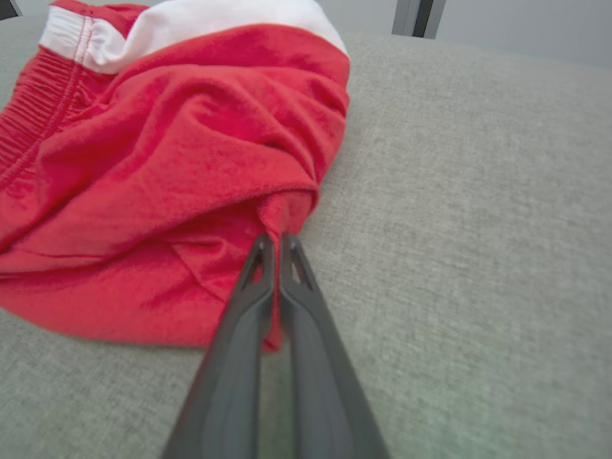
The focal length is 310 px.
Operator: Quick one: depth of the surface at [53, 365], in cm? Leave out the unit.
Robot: 9.0
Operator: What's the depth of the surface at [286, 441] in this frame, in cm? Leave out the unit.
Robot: 8.1
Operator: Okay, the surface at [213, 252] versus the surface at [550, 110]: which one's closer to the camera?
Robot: surface at [213, 252]
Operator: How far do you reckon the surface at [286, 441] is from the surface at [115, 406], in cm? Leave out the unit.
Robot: 5.0
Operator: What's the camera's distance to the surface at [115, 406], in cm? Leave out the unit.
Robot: 8.4
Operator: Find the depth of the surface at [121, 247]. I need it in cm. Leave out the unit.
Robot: 9.7
